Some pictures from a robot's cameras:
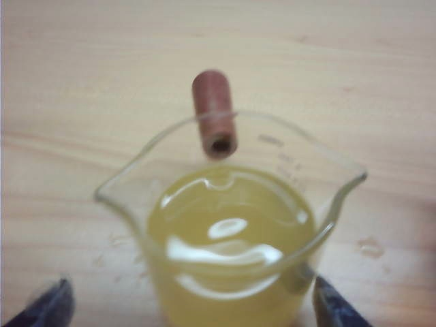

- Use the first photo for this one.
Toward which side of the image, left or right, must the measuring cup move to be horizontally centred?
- left
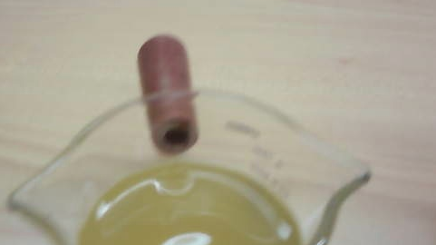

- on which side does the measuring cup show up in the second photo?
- right
